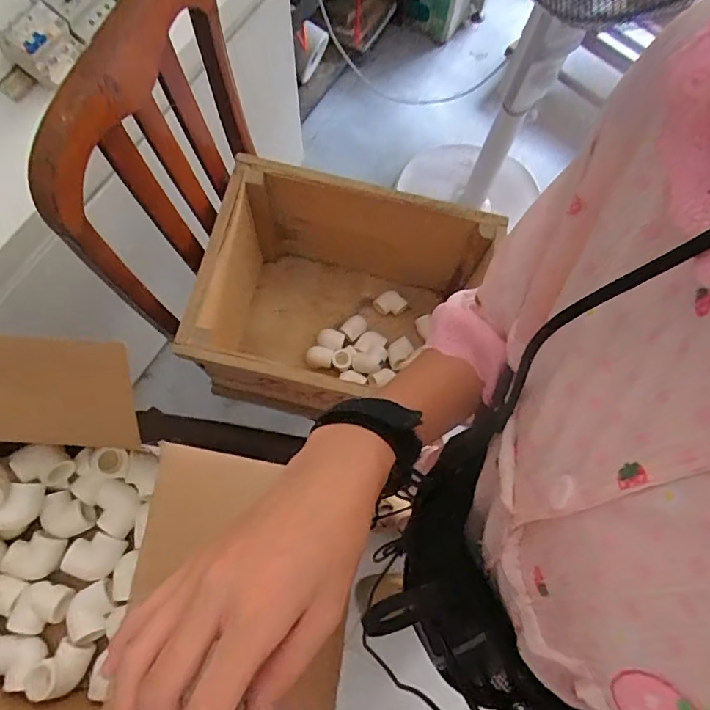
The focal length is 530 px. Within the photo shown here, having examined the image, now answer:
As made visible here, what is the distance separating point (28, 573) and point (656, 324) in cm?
59.5

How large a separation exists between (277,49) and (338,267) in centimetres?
49.8

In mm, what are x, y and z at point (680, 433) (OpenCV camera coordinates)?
(113, 27, 184)

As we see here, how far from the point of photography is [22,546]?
1.724 ft

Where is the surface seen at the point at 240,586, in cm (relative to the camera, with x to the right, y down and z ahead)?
(-4.3, 8.7, 19.9)

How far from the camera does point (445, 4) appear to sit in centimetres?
150.2

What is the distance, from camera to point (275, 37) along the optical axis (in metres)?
1.043

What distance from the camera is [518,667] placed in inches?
14.67

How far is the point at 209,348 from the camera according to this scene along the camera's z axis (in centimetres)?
67.2

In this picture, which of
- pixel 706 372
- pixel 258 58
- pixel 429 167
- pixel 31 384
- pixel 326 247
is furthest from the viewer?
pixel 429 167

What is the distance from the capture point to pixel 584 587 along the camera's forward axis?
0.224 metres

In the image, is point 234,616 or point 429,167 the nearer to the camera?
point 234,616

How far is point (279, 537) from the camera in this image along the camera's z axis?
8.51 inches

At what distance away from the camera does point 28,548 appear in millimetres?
527

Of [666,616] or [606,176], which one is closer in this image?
[666,616]

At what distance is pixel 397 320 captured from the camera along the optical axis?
930 mm

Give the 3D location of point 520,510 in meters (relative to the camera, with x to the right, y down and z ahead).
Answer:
(0.085, 0.079, 0.270)

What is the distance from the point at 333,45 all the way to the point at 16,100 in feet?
3.073

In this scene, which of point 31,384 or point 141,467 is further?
point 141,467

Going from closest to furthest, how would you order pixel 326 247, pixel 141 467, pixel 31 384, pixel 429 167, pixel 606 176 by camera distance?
pixel 606 176 → pixel 31 384 → pixel 141 467 → pixel 326 247 → pixel 429 167

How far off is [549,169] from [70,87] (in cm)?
134.2

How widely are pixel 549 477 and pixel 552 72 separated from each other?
2.949 feet
